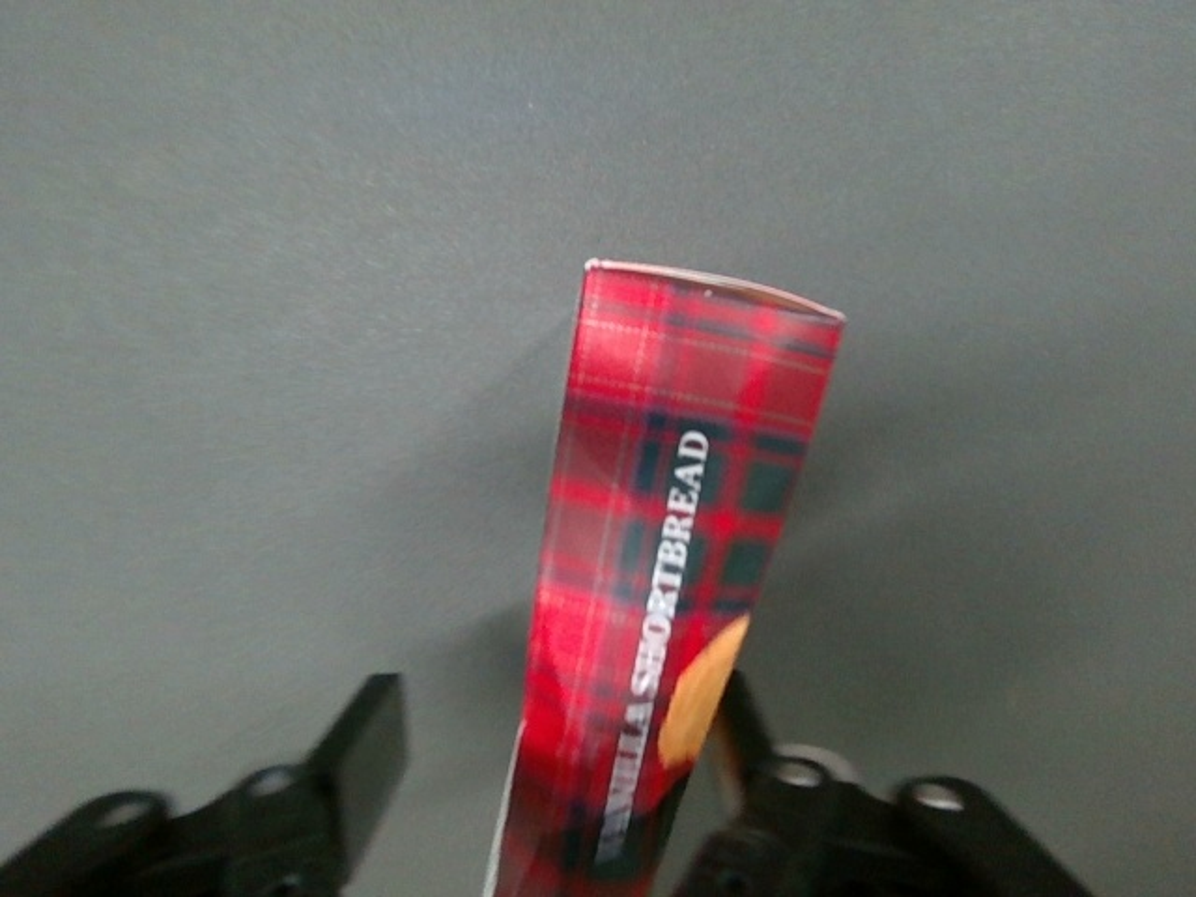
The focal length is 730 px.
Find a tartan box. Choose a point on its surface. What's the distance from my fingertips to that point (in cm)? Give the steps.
Where the fingertips would meet: at (549, 690), depth ≈ 16.3 cm
Tartan box: at (683, 486), depth ≈ 11.6 cm
Forward = object depth - fingertip depth = 11.6 - 16.3 = -4.7 cm
Right of the fingertips ≈ 2.5 cm
Down from the fingertips ≈ -4.8 cm
Straight-line distance = √(forward² + right² + down²) = √((-4.7)² + 2.5² + (-4.8)²) = 7.2 cm
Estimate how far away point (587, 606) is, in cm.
12.4
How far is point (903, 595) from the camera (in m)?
0.225
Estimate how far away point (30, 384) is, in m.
0.201
